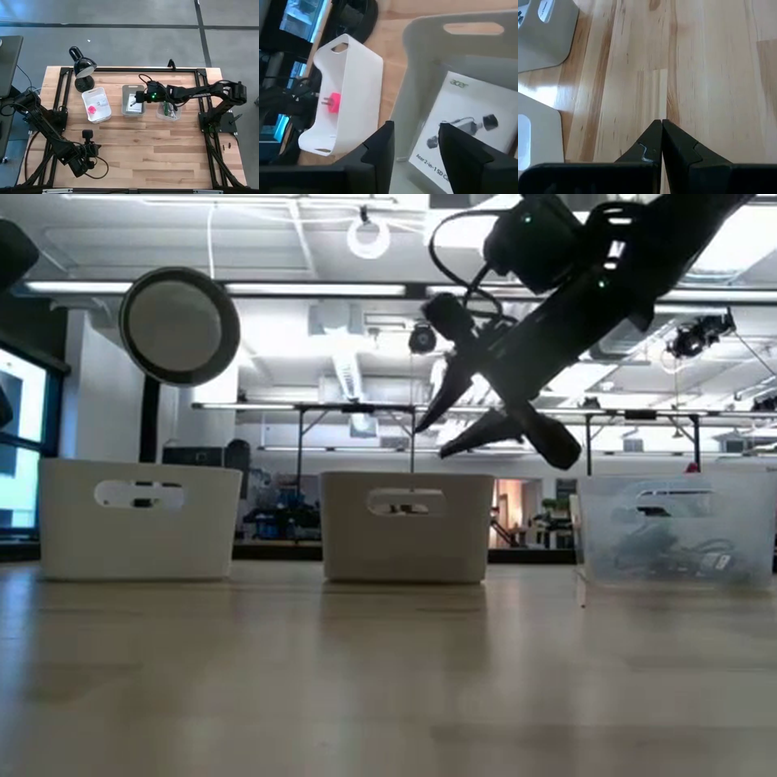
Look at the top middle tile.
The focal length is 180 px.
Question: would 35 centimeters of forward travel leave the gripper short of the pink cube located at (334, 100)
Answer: No.

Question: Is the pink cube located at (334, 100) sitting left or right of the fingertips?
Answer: Left.

